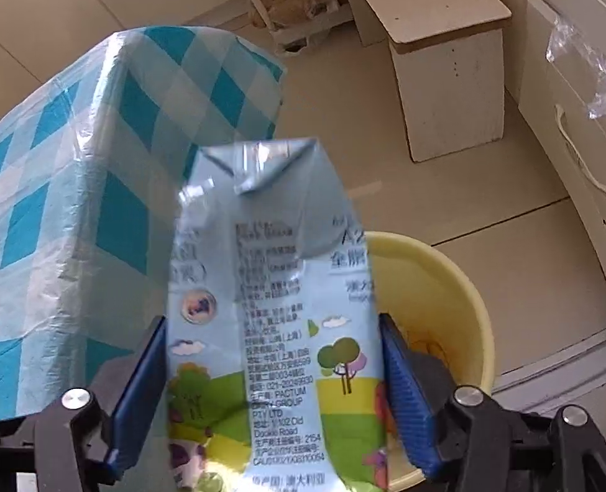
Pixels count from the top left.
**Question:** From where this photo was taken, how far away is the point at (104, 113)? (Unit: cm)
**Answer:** 23.5cm

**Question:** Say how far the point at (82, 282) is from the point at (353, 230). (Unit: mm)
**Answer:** 156mm

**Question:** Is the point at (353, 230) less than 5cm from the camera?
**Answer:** no

